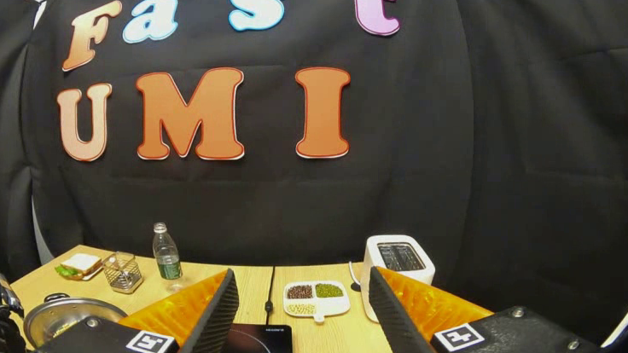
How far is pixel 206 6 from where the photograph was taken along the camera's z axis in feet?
2.173

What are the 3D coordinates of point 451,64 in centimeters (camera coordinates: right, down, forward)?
(48.5, -42.4, 78.2)

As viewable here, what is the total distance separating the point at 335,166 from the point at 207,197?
15.68 inches

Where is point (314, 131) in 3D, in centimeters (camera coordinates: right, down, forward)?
(0.2, -14.6, 77.8)

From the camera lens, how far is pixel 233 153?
76.3 centimetres

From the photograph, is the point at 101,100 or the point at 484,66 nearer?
the point at 101,100

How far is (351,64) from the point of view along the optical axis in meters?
0.752

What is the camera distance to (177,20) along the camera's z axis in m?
0.659

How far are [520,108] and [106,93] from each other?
4.392 feet

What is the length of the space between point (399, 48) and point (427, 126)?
0.990 feet

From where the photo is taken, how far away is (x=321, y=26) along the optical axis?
71.7 cm

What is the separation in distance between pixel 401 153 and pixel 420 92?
0.231 meters

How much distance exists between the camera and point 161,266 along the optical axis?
545 mm

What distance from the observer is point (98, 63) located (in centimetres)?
63.8

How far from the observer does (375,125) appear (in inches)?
31.25

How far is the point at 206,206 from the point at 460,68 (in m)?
0.996

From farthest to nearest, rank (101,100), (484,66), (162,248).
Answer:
1. (484,66)
2. (101,100)
3. (162,248)

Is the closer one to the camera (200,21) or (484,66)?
(200,21)

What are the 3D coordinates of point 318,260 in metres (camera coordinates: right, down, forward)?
(0.018, 0.311, 0.853)

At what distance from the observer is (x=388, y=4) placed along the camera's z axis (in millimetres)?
722

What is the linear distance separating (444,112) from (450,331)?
883 mm

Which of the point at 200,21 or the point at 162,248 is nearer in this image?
the point at 162,248

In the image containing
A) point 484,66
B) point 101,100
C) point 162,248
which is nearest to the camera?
point 162,248
